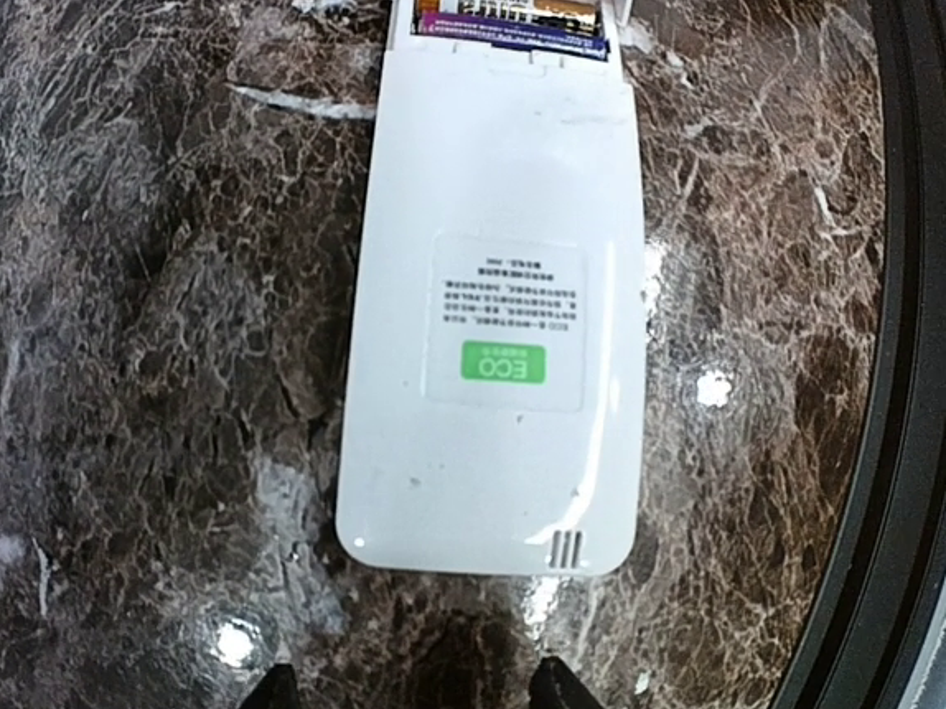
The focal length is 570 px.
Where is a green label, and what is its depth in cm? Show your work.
Location: (501, 366)
Edge pixels: (461, 360), (545, 365)
Size in the image = sqrt((545 - 461)^2 + (365 - 360)^2) = 84 px
True size: about 1.5 cm
Distance = focal length * true size / size in the image = 570 * 1.5 / 84 = 10.2 cm
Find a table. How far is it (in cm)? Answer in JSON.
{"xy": [880, 403], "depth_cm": 11.5}
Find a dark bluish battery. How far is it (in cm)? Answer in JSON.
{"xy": [515, 37], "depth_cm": 10.6}
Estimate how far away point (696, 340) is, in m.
0.116
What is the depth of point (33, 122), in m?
0.119
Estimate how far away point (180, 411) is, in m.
0.113
